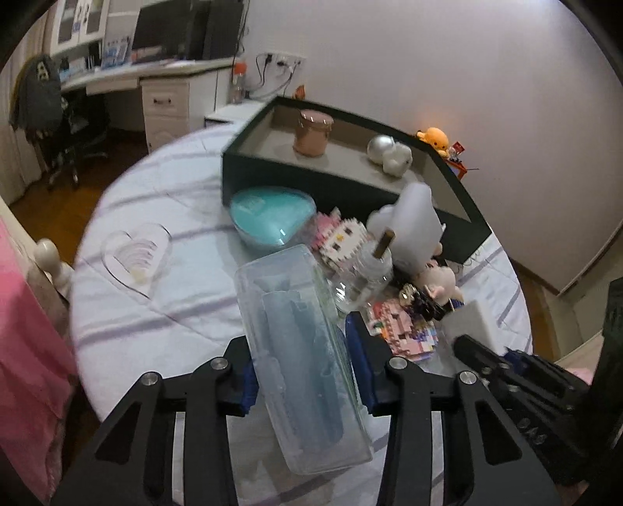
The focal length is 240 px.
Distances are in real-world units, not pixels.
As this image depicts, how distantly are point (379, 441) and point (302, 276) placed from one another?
0.386 ft

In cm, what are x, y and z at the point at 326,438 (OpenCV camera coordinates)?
(0.8, 6.7, 6.9)

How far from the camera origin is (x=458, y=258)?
0.238 meters

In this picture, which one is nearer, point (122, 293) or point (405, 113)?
point (122, 293)

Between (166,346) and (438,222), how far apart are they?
20.8 centimetres

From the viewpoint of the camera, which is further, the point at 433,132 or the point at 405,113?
the point at 405,113

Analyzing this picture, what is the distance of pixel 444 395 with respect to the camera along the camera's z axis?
0.061m

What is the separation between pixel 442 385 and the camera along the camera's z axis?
0.217 feet

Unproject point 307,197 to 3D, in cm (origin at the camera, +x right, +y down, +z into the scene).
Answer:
(0.1, -4.4, 17.6)

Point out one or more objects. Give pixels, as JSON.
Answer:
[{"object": "long clear plastic case", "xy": [304, 350]}]

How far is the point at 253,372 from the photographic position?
8.4 cm

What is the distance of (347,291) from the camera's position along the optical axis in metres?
0.170

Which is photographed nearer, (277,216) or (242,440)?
(242,440)

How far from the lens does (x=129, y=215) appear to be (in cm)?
17.1

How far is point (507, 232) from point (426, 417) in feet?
7.079

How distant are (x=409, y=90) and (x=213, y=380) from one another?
1.484 metres

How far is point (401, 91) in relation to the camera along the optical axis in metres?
1.029

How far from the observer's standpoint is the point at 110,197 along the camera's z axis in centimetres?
18.0
